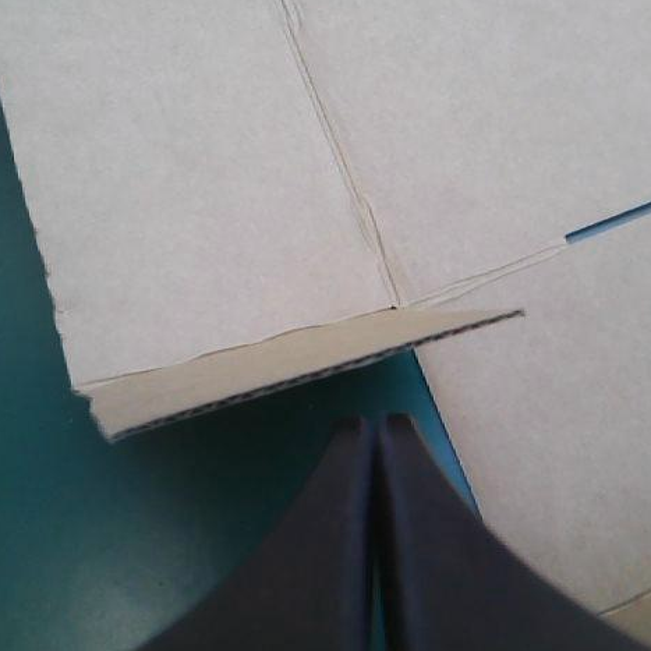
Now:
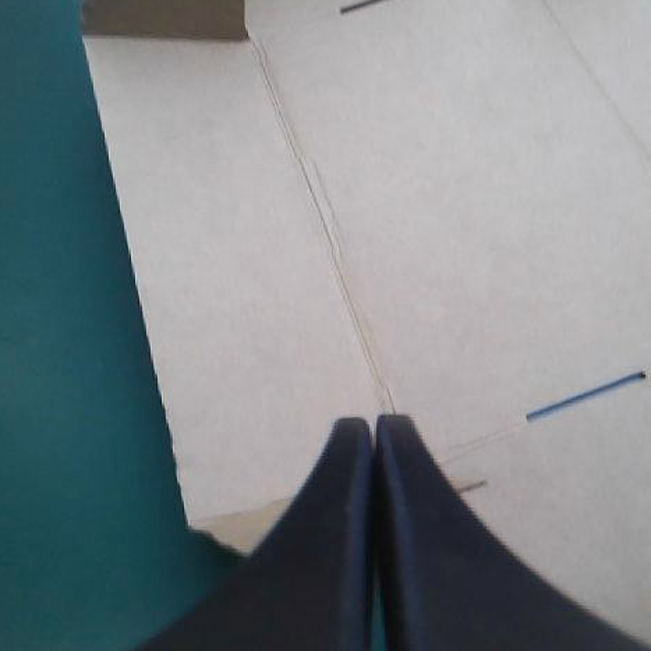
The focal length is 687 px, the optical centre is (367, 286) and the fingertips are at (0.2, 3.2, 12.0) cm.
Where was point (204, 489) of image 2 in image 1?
[97, 339]
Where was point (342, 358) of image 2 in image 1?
[303, 168]
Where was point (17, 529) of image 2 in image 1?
out of view
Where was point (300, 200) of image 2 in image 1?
out of view
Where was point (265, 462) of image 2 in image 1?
[191, 302]
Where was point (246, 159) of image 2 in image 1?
out of view
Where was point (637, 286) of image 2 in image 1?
out of view
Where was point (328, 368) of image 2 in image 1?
[285, 178]
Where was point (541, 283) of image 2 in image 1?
[589, 58]
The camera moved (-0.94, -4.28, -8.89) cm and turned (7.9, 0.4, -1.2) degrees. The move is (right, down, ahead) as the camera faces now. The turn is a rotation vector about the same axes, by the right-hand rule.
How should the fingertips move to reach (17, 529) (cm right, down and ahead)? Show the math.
Match in image 1: out of view, so can't triangulate
Depth by eye ≈ 30.2 cm
Right of the camera ≈ -15.2 cm
Down from the camera ≈ 10.5 cm
Offset = (right, down, depth) − fingertips = (-15.2, 10.5, 30.2) − (0.2, 3.2, 12.0) = (-15.4, 7.3, 18.2) cm
Would the fingertips close on that exact spot? no
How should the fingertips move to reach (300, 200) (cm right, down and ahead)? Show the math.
Match in image 1: out of view, so can't triangulate
Depth by eye ≈ 35.5 cm
Right of the camera = (x − centre x) × depth / focal length = (300 − 367) × 35.5 / 687 = -3.5 cm
Down from the camera = (y − centre y) × depth / focal length = (200 − 286) × 35.5 / 687 = -4.4 cm
Offset = (right, down, depth) − fingertips = (-3.5, -4.4, 35.5) − (0.2, 3.2, 12.0) = (-3.7, -7.6, 23.5) cm
Would the fingertips close on that exact spot? no
